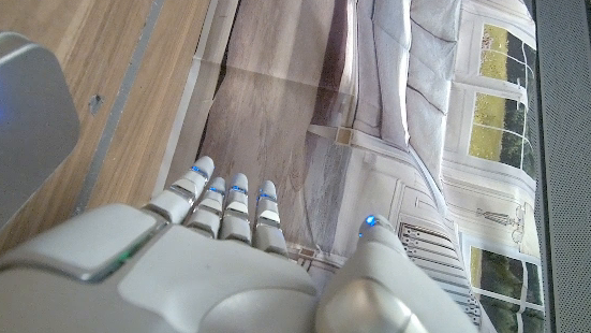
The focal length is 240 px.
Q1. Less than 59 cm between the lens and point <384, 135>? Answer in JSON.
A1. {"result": true}

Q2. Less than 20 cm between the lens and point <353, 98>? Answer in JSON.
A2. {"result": false}

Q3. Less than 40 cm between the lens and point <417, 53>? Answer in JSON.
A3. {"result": false}

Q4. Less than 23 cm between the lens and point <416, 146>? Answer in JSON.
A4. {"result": false}

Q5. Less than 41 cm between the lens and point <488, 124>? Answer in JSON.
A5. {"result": false}

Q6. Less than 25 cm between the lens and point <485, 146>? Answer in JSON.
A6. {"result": false}

